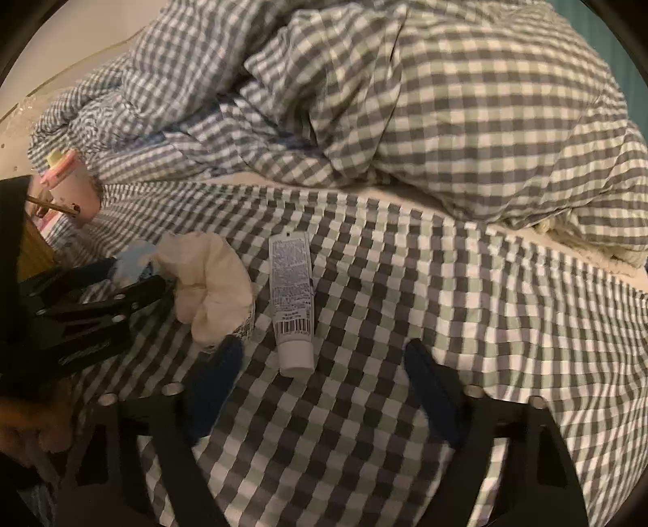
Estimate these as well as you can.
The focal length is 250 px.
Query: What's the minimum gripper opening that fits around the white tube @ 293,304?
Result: 28 millimetres
